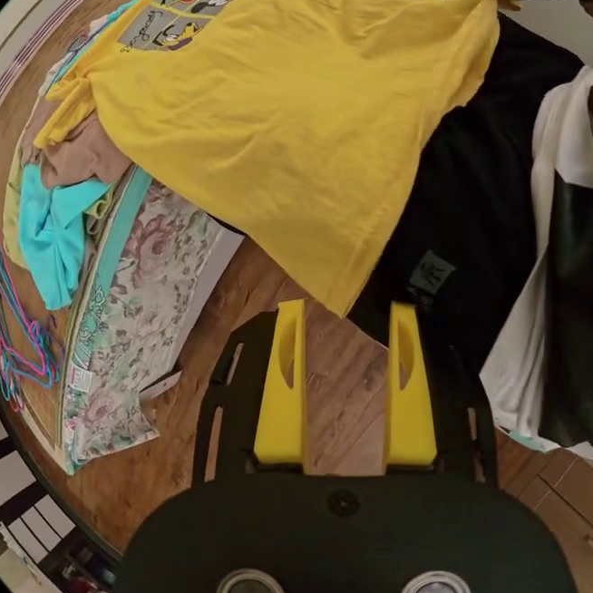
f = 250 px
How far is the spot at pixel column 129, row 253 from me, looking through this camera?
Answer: About 35.0 cm
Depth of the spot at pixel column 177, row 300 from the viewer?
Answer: About 55.1 cm
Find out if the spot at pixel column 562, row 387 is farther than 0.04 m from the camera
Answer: Yes
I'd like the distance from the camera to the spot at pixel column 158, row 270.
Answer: About 44.2 cm
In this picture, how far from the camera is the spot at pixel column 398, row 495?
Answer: About 4.2 cm
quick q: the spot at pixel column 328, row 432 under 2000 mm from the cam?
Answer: Yes
